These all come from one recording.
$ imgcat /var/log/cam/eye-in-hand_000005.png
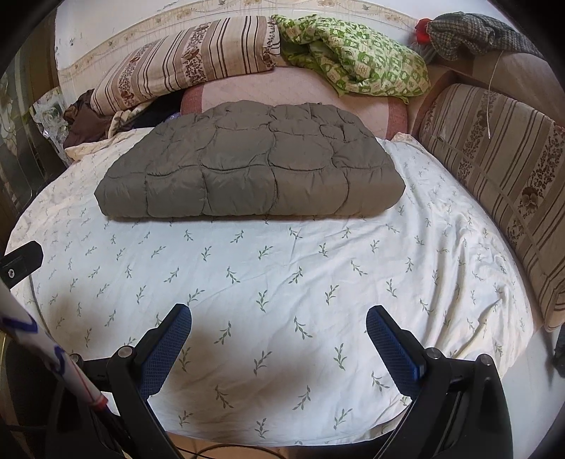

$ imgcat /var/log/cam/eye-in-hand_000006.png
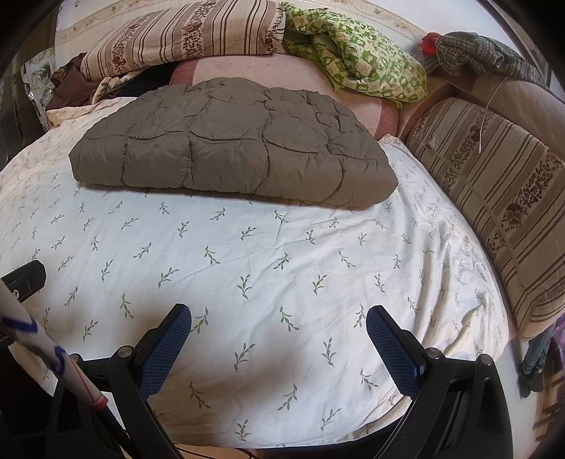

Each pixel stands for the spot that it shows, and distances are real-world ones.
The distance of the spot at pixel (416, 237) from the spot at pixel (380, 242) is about 80 mm.
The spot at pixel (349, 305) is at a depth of 225 mm.
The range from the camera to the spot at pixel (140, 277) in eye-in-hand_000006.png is 195 mm.
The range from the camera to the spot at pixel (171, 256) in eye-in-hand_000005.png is 289 mm.
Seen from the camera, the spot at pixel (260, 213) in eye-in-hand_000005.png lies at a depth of 323 mm.
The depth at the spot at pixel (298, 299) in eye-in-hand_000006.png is 219 mm.
